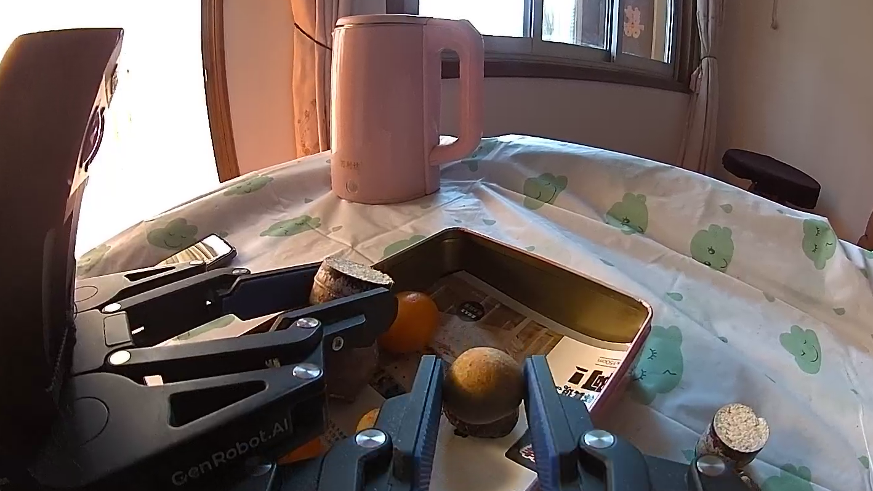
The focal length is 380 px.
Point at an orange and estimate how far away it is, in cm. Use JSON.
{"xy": [415, 323], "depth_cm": 20.7}
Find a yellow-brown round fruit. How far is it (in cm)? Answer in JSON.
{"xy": [483, 381], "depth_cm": 10.8}
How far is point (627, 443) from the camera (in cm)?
7.4
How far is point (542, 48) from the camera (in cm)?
130.4
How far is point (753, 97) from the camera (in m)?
1.690
